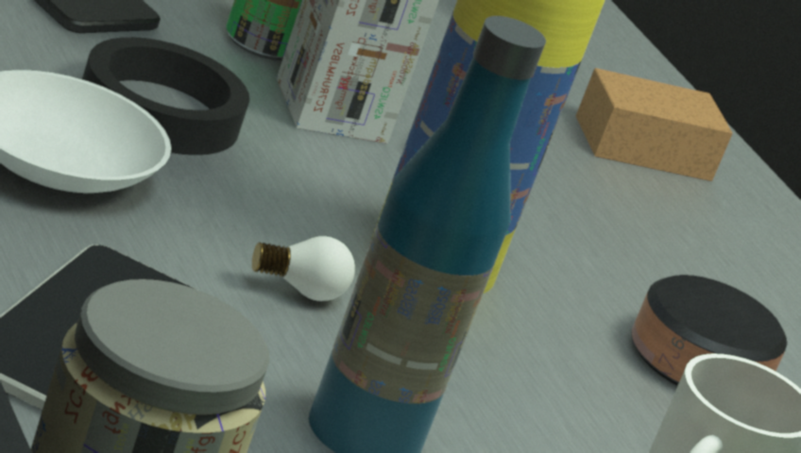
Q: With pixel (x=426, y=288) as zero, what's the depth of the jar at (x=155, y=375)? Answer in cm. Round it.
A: -18 cm
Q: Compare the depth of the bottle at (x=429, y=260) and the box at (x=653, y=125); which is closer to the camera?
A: the bottle
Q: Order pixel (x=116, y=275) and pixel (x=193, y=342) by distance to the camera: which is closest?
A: pixel (x=193, y=342)
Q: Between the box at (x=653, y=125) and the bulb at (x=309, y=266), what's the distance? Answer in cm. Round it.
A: 38 cm
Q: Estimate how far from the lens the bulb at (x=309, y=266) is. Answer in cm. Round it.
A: 133 cm
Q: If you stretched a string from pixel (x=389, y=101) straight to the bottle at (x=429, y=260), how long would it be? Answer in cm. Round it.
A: 38 cm
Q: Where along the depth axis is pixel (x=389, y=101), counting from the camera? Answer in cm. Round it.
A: 153 cm
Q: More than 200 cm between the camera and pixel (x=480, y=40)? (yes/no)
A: no
